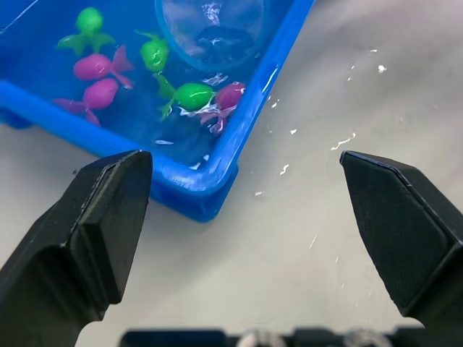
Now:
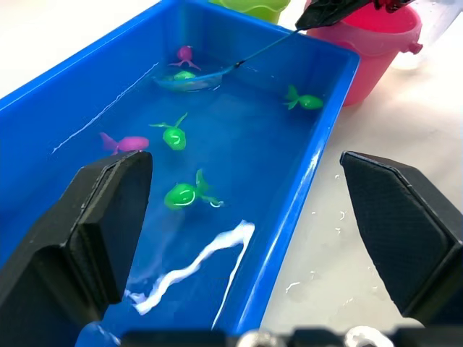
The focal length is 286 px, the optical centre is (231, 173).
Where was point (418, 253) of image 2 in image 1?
on the gripper
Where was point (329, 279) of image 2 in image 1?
hidden
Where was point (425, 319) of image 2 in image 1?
on the gripper
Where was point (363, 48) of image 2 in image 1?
out of view
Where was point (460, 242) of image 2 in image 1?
on the gripper
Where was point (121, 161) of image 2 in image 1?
on the gripper
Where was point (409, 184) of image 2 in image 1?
on the gripper
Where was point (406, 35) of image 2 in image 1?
out of view
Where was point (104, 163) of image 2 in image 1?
on the gripper
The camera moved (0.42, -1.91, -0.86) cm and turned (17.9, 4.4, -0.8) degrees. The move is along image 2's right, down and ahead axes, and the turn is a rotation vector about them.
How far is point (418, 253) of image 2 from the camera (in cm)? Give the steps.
Match in image 1: it moves with the camera, so can't triangulate
Depth ~ 6.4 cm
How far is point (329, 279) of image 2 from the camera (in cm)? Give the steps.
Match in image 1: hidden, so can't triangulate
Depth ~ 20.9 cm
